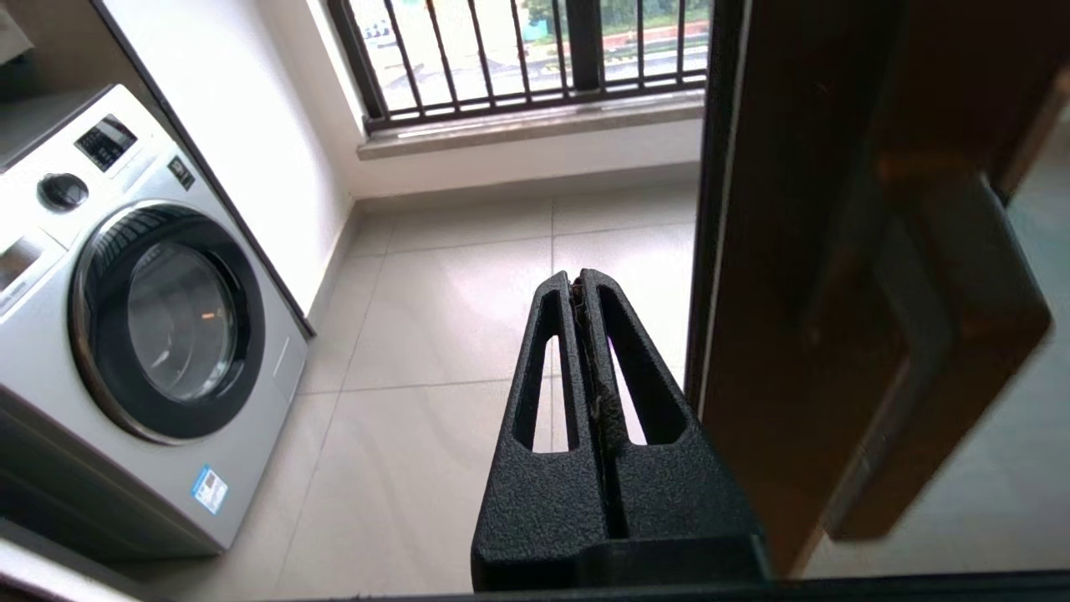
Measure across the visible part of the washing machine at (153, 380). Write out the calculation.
Physical size ≈ 96.0 cm
Edge pixels: (153, 118), (153, 558)
Apparent size = 558 - 118 = 440 px
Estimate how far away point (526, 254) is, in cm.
178.0
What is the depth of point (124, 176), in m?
1.041
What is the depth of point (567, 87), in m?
1.897
